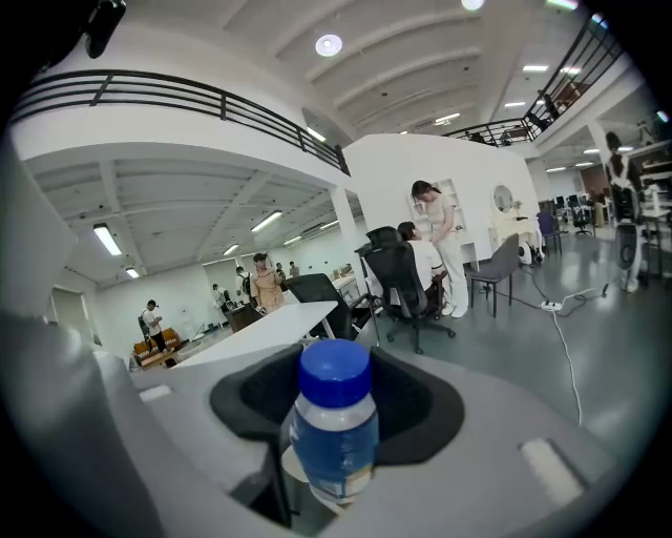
Please verify whether the lens is less than 8 metres from pixel (353, 165). (Y/N)
Answer:
Y
With pixel (390, 211) as zero, what's the depth of pixel (255, 222)?
Answer:
0.57 metres
If I'm looking through this camera, how far away is pixel (329, 181)?
Answer:
2.79 metres
Estimate the distance that separates pixel (329, 181) and pixel (353, 165).
Answer:
1.44 metres
Between pixel (274, 167) and pixel (401, 214), which is nearer the lens?
Answer:
pixel (274, 167)
What depth does the camera see pixel (230, 216) at?
Answer:
2.74 metres
